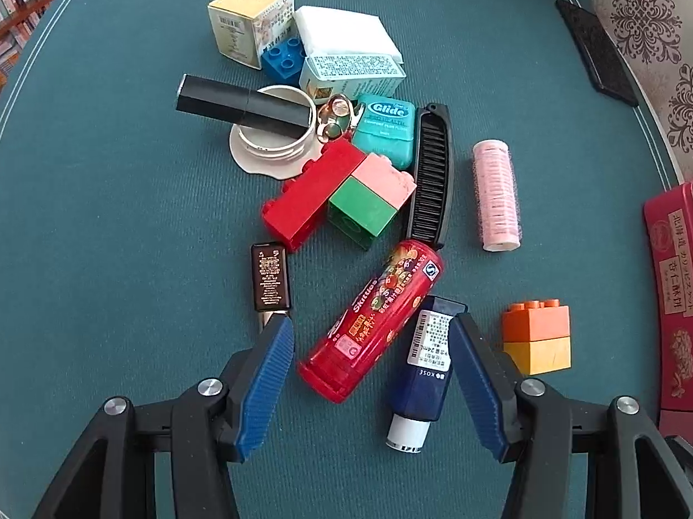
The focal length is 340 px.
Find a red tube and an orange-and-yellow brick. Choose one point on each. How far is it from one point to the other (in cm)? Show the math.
Red tube: pixel (353, 344), depth ≈ 15.1 cm
Orange-and-yellow brick: pixel (535, 327), depth ≈ 16.8 cm
Difference across the image ≈ 10.0 cm
Depth difference = 16.8 - 15.1 = 1.7 cm
Straight-line distance = √(difference across the image² + depth difference²) = √(10.0² + 1.7²) = 10.1 cm
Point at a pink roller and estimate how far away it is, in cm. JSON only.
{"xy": [491, 162], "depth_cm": 20.2}
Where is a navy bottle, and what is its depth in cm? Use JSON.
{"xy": [424, 377], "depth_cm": 16.2}
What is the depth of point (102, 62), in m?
0.209
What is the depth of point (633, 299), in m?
0.216
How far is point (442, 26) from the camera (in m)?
0.265
